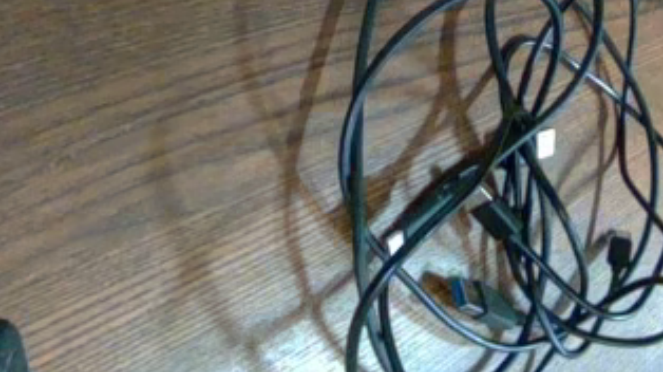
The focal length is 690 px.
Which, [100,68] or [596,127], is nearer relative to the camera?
[100,68]

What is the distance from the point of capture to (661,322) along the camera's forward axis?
0.372 metres

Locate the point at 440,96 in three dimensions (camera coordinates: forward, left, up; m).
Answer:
(0.261, -0.042, 0.035)

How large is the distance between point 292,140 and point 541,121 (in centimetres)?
11.5

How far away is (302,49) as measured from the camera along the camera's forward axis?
0.221 meters

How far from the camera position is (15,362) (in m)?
0.097

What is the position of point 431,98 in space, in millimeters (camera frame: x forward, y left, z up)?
(258, -38, 33)

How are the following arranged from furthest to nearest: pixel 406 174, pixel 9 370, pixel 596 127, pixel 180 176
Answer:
pixel 596 127 → pixel 406 174 → pixel 180 176 → pixel 9 370

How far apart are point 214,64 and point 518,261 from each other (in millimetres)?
154

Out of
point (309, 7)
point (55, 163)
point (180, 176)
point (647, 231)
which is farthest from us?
point (647, 231)

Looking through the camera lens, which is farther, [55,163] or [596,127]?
[596,127]

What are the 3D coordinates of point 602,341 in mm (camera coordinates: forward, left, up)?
(328, -130, -74)

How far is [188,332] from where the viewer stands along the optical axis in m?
0.198

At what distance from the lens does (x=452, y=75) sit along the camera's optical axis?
0.265m

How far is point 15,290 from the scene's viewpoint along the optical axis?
17.0 cm

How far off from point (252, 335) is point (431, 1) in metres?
0.139

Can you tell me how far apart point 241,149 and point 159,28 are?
42 mm

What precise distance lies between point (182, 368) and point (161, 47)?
8.9cm

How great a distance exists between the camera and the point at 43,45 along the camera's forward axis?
17.1cm

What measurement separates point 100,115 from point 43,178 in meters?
0.021

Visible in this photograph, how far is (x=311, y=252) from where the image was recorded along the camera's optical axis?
0.735 ft

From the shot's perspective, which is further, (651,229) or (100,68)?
(651,229)

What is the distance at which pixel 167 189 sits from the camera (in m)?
0.193
